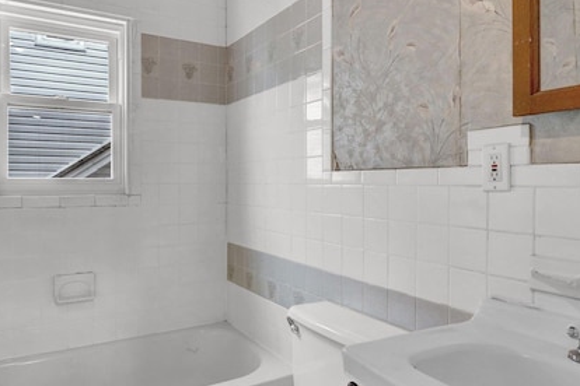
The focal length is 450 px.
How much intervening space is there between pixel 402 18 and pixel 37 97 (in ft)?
5.84

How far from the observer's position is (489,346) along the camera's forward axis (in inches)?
41.6

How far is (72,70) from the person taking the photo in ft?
7.51

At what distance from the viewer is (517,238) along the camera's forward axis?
44.6 inches

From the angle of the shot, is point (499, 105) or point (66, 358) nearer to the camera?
point (499, 105)

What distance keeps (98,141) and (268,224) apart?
1016 mm

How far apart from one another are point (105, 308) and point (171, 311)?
354 millimetres

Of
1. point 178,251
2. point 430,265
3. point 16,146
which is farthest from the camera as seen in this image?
point 178,251

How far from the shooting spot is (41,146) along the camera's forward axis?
2216mm

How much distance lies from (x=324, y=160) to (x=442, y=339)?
919mm

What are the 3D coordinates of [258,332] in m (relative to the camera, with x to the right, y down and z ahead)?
(-0.16, 0.71, 2.35)

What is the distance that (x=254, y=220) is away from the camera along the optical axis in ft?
7.82

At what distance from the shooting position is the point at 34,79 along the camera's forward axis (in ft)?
7.17

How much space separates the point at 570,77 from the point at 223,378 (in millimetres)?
2124

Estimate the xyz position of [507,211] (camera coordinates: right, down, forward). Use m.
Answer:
(0.54, 0.04, 1.15)

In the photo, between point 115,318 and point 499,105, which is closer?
point 499,105

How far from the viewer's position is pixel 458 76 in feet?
4.19

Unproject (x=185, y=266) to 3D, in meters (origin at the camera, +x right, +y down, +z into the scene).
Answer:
(-0.59, 0.41, 2.56)

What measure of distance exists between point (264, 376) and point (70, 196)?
1282 mm

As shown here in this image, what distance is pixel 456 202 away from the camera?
128cm

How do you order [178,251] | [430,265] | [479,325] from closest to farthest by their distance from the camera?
1. [479,325]
2. [430,265]
3. [178,251]

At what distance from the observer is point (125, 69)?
2.37 meters
